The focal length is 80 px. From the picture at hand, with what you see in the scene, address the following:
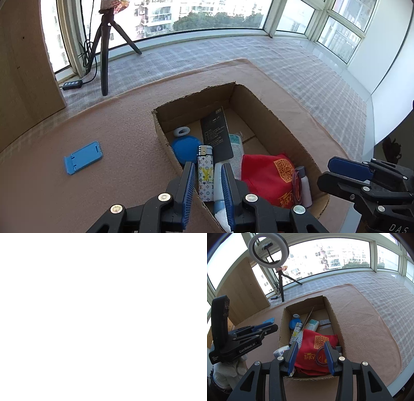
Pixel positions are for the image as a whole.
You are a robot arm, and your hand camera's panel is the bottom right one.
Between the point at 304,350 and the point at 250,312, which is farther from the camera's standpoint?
the point at 250,312

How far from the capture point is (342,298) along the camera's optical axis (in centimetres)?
33.6

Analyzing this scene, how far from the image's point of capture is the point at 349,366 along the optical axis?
6.2 centimetres

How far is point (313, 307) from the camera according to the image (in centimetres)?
31.6

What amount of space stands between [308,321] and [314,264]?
1.510 ft

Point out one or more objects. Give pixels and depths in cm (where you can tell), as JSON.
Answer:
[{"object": "white tube", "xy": [312, 325], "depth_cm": 26.0}, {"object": "purple hair tie", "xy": [321, 357]}, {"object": "open cardboard box", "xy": [337, 323], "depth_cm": 19.8}, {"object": "pink mat", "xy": [362, 313], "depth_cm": 26.2}, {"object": "red pouch", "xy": [308, 345], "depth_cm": 18.9}, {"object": "ring light", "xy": [268, 252]}]

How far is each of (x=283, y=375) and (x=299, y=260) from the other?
0.625m

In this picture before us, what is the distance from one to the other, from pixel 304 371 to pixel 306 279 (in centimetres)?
57.6

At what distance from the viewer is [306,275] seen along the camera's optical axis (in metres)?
0.533

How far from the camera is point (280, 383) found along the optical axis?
0.144ft

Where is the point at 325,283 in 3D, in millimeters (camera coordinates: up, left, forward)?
(247, -95, 455)

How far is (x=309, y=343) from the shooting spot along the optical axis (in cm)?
19.1

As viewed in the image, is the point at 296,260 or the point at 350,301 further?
the point at 296,260

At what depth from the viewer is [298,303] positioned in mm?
298

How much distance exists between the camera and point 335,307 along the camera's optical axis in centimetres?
31.8

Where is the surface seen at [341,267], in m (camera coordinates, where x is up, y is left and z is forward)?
(0.447, -0.248, 0.493)

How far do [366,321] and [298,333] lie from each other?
24.8cm
